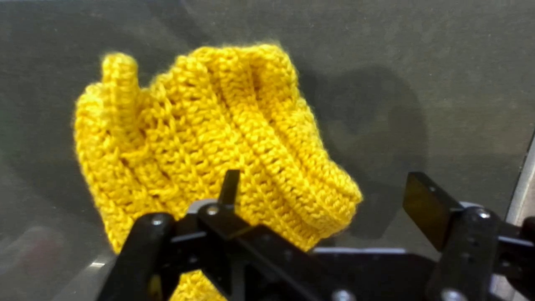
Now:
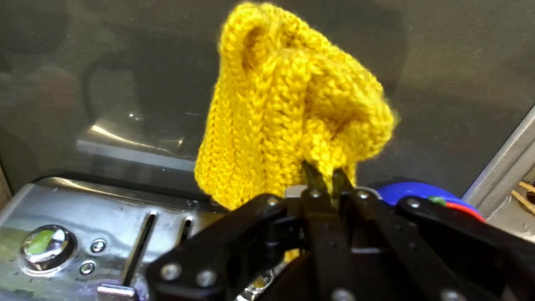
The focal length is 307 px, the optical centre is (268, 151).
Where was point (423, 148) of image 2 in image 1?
hidden
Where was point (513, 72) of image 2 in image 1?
[464, 176]
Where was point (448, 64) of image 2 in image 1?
[386, 182]
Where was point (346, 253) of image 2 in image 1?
on the gripper
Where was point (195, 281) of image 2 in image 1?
on the gripper
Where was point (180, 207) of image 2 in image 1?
out of view
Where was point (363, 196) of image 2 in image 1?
on the gripper
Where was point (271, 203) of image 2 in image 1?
on the gripper
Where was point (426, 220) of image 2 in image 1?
on the gripper
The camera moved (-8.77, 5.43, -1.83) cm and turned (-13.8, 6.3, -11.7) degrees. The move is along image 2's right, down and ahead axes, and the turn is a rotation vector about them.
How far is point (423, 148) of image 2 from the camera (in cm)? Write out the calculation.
Same point in image 1: hidden, so can't triangulate
Depth ~ 30.3 cm
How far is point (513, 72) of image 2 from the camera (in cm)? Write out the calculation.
Same point in image 1: (464, 176)
Lens distortion: small
Corrected for the turn = (464, 176) rotated by (13.8, -6.3, 11.7) degrees = (418, 136)
Disparity in x = 418 - 513 = -95 px
Pixels from centre = 418 - 268 = 150 px
Depth = (focal length * move right - pixels from centre * move ahead) / disparity = (307 * (-8.77) - 150 * (-1.83)) / (-95) = (-2692.39 - (-274.5)) / (-95) = -2417.89 / (-95) = 25.5 cm
